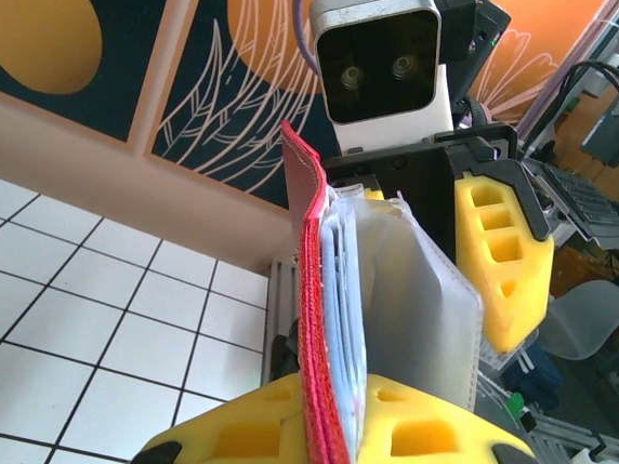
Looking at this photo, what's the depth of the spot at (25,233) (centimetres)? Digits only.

61

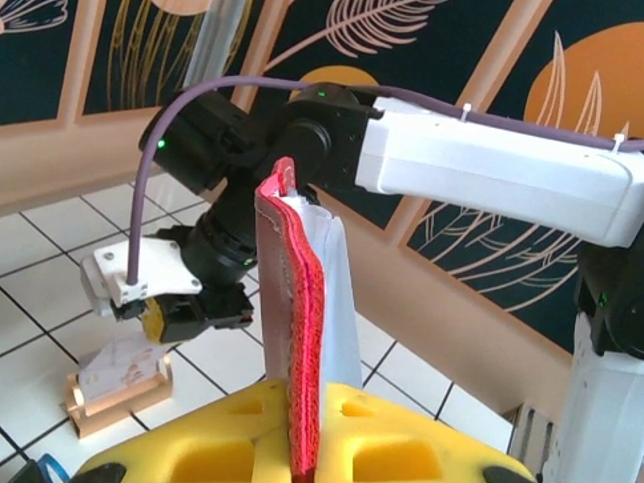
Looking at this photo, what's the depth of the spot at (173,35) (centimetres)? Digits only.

81

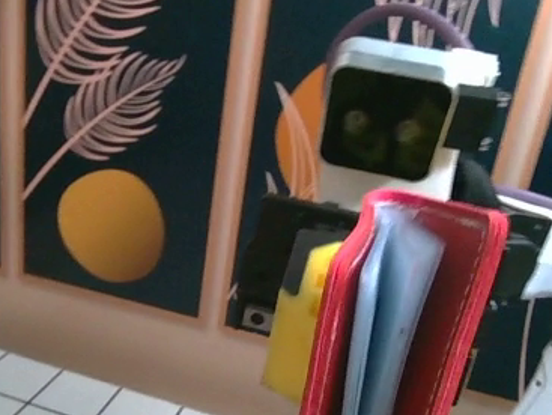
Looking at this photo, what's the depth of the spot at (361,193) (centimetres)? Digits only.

23

